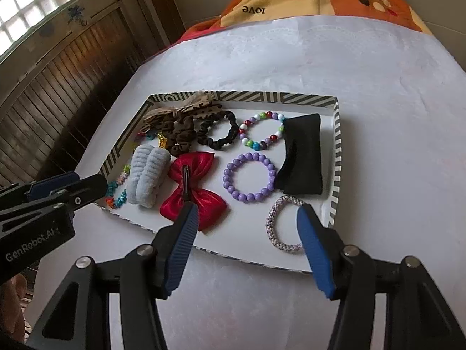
[request] The black scrunchie located at [202, 133] — how wide is it in reality (centimeters)?
[reply] 6.4 centimetres.
[request] Let me know the depth of the tray. In centimeters, please.
[reply] 22.7 centimetres.
[request] Of the red bow clip and the black scrunchie located at [202, 133], which one is farther from the camera?
[reply] The black scrunchie.
